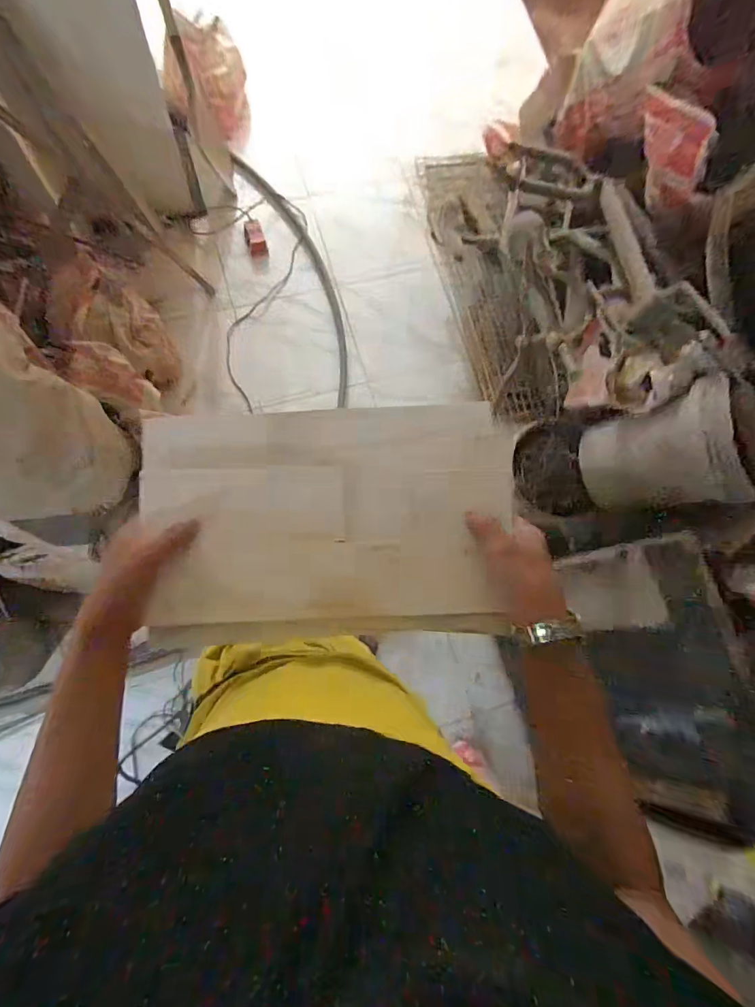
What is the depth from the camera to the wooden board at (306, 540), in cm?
49.1
